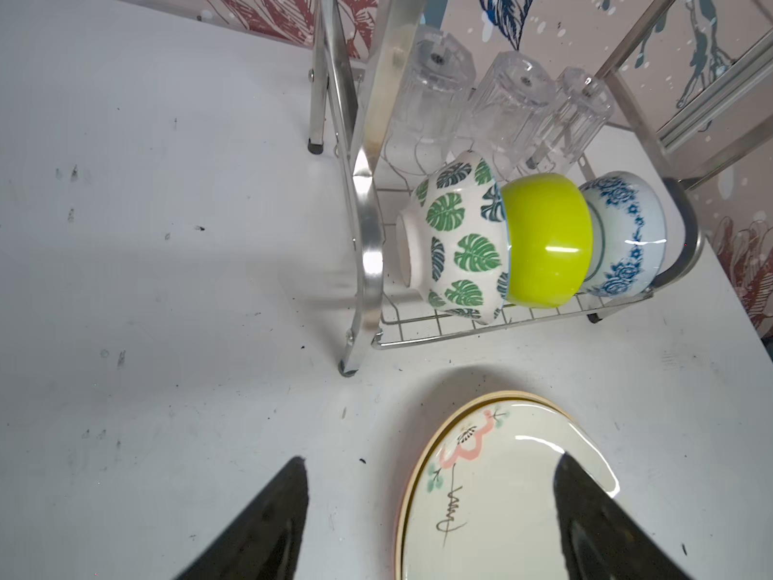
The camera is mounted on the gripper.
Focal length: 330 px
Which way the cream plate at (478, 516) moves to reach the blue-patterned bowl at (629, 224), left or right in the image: right.
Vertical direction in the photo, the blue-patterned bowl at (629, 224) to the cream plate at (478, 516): down.
